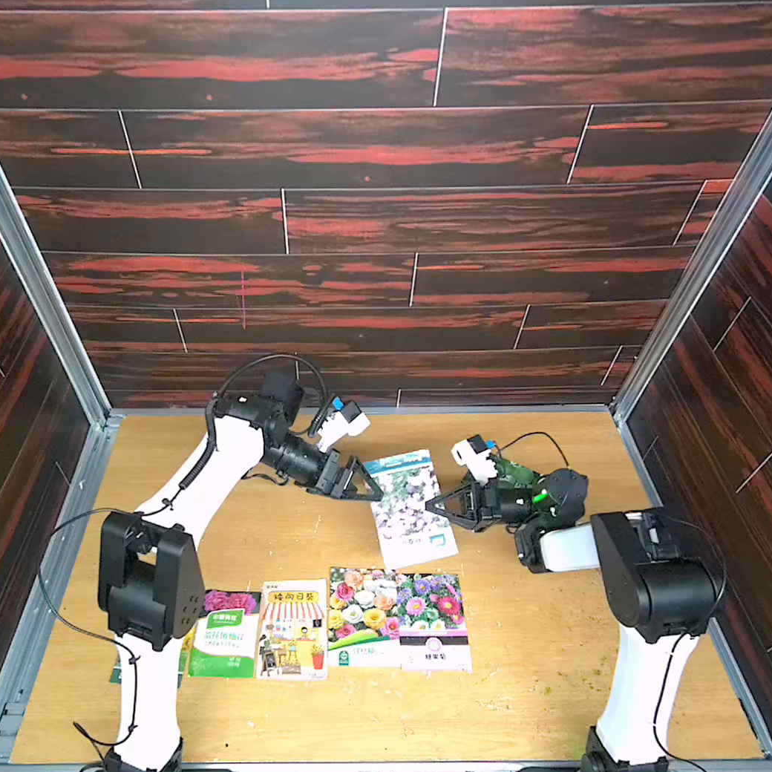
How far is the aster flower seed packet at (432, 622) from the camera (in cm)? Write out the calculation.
Actual span ≈ 11.4 cm
Endpoints: (399, 624), (466, 621)
Apparent span = √((466 − 399)² + (624 − 621)²) = 67 px
Focal length ≈ 540 px
Depth = focal length × actual span ÷ apparent span = 540 × 11.4 ÷ 67 = 91.9 cm
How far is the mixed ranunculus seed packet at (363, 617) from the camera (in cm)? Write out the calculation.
Actual span ≈ 11.8 cm
Endpoints: (328, 617), (398, 617)
Apparent span = 398 − 328 = 70 px
Depth = focal length × actual span ÷ apparent span = 540 × 11.8 ÷ 70 = 91.0 cm
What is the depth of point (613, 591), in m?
0.588
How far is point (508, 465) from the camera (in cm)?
112.5
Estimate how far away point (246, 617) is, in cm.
92.0
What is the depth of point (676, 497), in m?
1.072
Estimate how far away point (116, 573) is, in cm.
54.5
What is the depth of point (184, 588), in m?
0.540
